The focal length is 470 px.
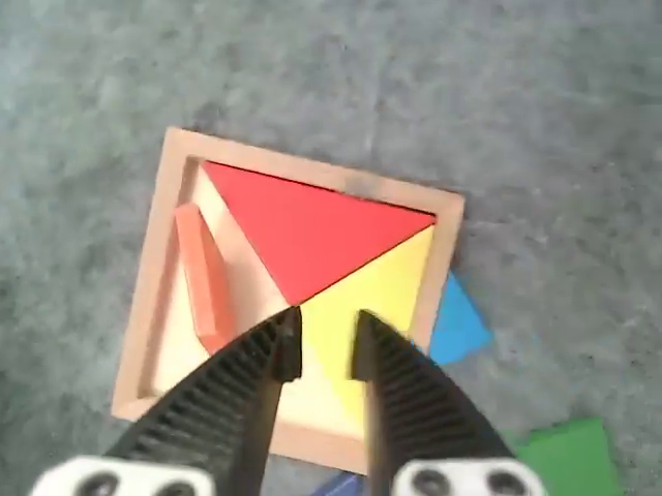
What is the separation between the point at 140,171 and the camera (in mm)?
194

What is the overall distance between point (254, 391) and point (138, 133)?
0.14 meters

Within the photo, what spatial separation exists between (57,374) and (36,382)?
1.0cm

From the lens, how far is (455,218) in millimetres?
185

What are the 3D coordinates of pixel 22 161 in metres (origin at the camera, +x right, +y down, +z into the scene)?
(-0.132, -0.036, 0.194)

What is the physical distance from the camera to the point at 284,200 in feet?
0.60

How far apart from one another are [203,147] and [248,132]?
2.0cm

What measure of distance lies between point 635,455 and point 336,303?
14.4cm

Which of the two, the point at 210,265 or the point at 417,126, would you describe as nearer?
the point at 210,265

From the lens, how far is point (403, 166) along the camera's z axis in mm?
192

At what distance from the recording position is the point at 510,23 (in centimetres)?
18.7

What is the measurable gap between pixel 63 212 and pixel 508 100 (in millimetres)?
189

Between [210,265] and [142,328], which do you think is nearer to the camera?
[210,265]

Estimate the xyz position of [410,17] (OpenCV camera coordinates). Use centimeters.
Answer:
(2.8, -9.3, 18.7)

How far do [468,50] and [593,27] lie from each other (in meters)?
0.05

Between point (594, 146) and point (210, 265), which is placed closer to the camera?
point (210, 265)

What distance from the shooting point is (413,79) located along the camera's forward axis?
0.19 metres

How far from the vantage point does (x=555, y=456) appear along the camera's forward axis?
7.64 inches

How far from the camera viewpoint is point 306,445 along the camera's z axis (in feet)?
0.63

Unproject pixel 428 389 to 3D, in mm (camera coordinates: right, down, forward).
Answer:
(18, 29, 98)

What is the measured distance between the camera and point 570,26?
186mm
